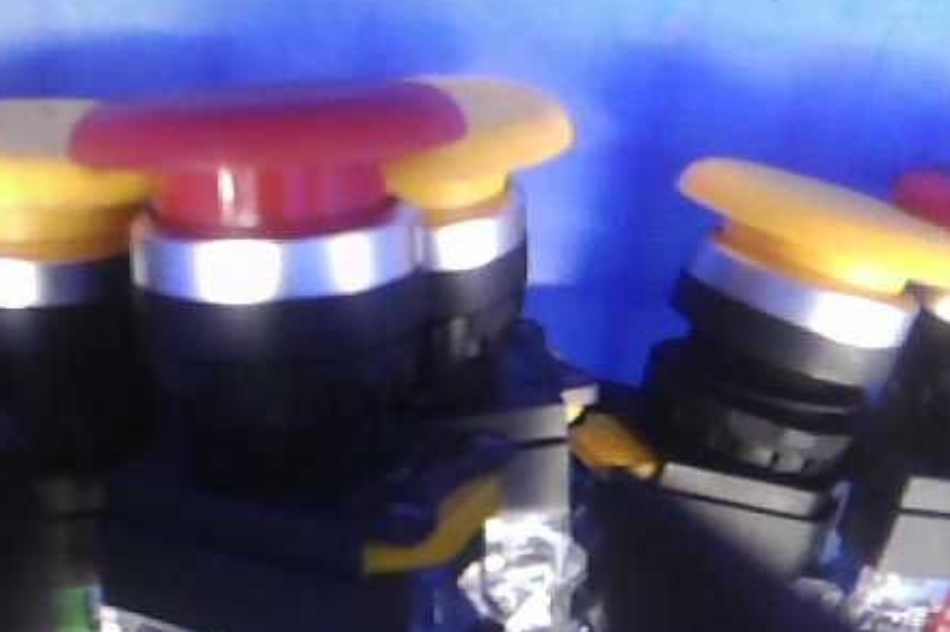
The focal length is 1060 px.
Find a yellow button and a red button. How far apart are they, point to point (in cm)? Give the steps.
Yellow button: at (815, 229), depth: about 13.1 cm
Red button: at (281, 158), depth: about 8.8 cm
Offset across the image: about 6.4 cm
Depth offset = 13.1 - 8.8 = 4.3 cm
Total distance = sqrt(offset across the image^2 + depth offset^2) = sqrt(6.4^2 + 4.3^2) = 7.7 cm
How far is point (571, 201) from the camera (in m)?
0.156
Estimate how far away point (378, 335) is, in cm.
9.9
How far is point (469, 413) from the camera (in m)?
0.126
